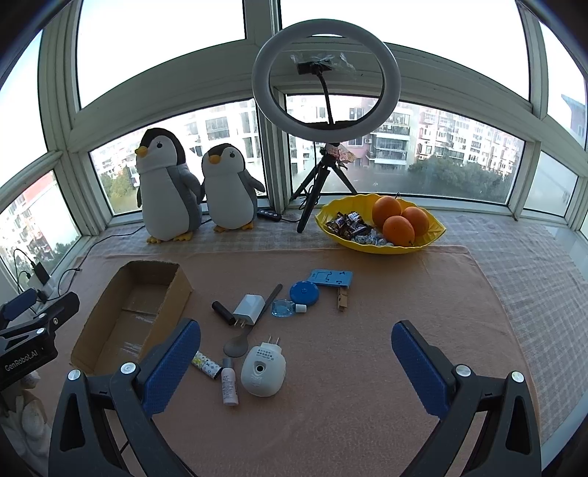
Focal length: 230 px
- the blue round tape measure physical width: 2 in
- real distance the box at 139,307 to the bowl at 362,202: 23 in
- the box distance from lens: 15 in
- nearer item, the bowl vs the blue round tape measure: the blue round tape measure
